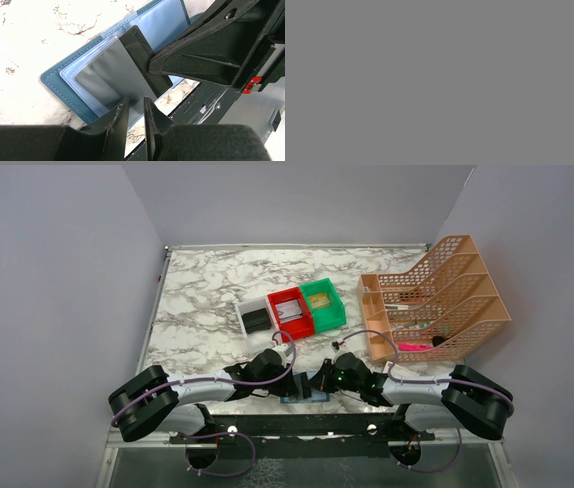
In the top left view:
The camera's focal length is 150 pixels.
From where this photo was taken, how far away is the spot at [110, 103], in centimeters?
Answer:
Approximately 14.1 cm.
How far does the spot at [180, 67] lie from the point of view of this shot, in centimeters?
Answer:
Approximately 14.0 cm.
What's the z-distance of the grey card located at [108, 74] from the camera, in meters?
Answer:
Approximately 0.132 m.
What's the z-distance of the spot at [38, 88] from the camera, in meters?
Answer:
Approximately 0.110 m.
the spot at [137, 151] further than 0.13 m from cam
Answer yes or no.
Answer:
Yes.
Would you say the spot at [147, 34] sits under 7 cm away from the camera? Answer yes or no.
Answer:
No.
